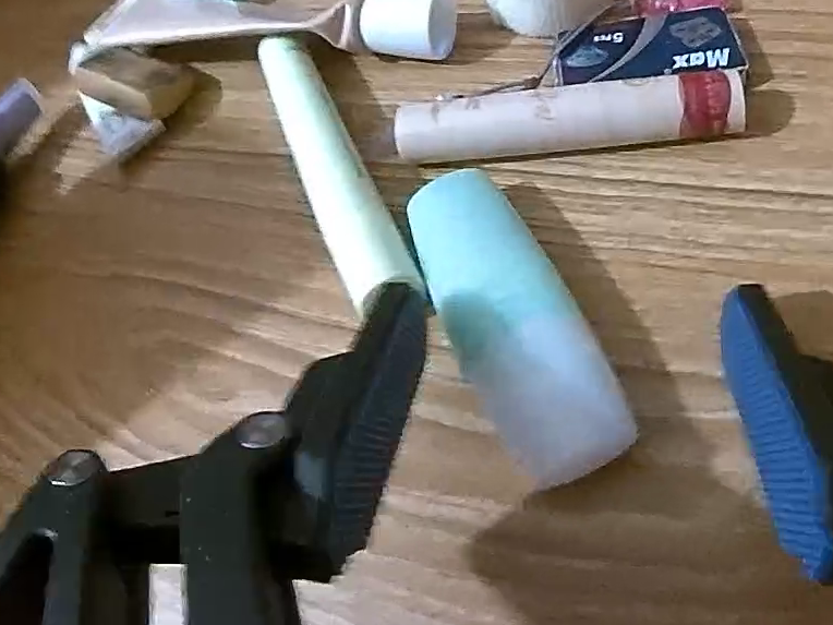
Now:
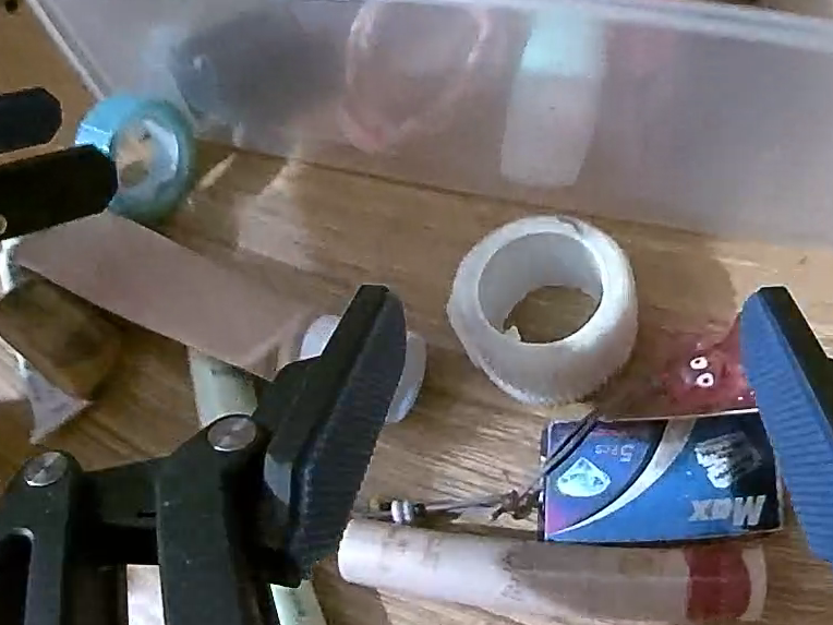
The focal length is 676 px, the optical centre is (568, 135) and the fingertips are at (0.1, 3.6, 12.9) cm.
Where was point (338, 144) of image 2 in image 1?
out of view
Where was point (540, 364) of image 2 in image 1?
out of view
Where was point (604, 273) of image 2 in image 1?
out of view
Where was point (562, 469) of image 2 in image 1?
[570, 52]
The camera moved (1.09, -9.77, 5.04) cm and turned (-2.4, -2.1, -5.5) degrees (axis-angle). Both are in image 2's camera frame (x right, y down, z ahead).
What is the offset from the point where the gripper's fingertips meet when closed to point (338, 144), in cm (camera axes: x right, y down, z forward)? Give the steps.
In image 1: out of view, so can't triangulate
Depth ~ 18.3 cm
Right of the camera ~ -6.5 cm
Down from the camera ~ 0.3 cm
Offset = (right, down, depth) - fingertips = (-6.5, 0.3, 18.3) - (0.1, 3.6, 12.9) = (-6.6, -3.3, 5.4) cm
Would the fingertips close on that exact spot? no
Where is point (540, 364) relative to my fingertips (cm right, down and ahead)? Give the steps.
In image 1: out of view, so can't triangulate
Depth ~ 12.8 cm
Right of the camera ~ -0.6 cm
Down from the camera ~ 4.5 cm
Offset = (right, down, depth) - fingertips = (-0.6, 4.5, 12.8) - (0.1, 3.6, 12.9) = (-0.7, 0.9, -0.1) cm
Would the fingertips close on that exact spot? yes
